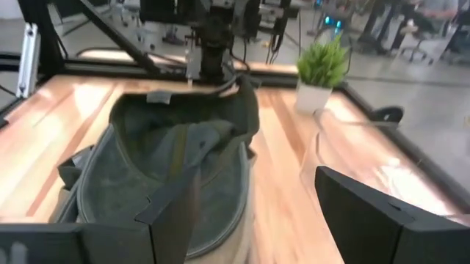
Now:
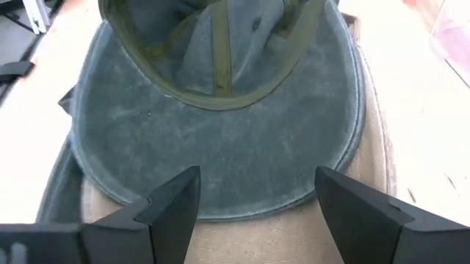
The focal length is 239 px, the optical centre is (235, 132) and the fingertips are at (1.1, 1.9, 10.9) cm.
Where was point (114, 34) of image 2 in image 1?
[114, 133]
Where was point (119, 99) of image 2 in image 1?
[108, 174]
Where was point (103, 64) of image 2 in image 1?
[105, 151]
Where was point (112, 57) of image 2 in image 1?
[110, 148]
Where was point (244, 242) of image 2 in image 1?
out of view
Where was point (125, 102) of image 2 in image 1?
[111, 177]
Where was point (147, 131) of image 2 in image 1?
[121, 197]
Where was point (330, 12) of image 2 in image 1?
[241, 149]
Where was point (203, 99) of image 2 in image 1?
[158, 183]
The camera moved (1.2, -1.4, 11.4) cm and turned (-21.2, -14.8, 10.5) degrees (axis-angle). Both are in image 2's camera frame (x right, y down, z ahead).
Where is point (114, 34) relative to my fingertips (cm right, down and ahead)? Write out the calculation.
Same point in image 1: (114, 133)
Lens distortion: small
Corrected for the turn = (114, 133) rotated by (21.2, 14.8, -10.5) degrees = (174, 61)
Disparity in x = 174 − 114 = 60 px
Pixels from centre = 174 − 235 = -61 px
Depth = (focal length × move right − pixels from centre × move ahead) / disparity = (239 × 1.2 − (-61) × 11.4) / 60 = (286.8 − (-695.4)) / 60 = 982.2 / 60 = 16.4 cm
Right of the camera ≈ -8.4 cm
Down from the camera ≈ -6.9 cm
Offset = (right, down, depth) − fingertips = (-8.4, -6.9, 16.4) − (1.1, 1.9, 10.9) = (-9.5, -8.8, 5.5) cm
Would closing now pinch that exact spot? no
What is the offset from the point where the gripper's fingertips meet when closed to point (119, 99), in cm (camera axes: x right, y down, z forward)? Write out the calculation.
Same point in image 1: (108, 174)
Lens distortion: small
Corrected for the turn = (108, 174) rotated by (21.2, 14.8, -10.5) degrees = (181, 100)
Disparity in x = 181 − 119 = 62 px
Pixels from centre = 181 − 235 = -54 px
Depth = (focal length × move right − pixels from centre × move ahead) / disparity = (239 × 1.2 − (-54) × 11.4) / 62 = (286.8 − (-615.6)) / 62 = 902.4 / 62 = 14.6 cm
Right of the camera = (x − centre x) × depth / focal length = (119 − 235) × 14.6 / 239 = -7.1 cm
Down from the camera = (y − centre y) × depth / focal length = (99 − 132) × 14.6 / 239 = -2.0 cm
Offset = (right, down, depth) − fingertips = (-7.1, -2.0, 14.6) − (1.1, 1.9, 10.9) = (-8.2, -3.9, 3.7) cm
Would closing now pinch that exact spot? no
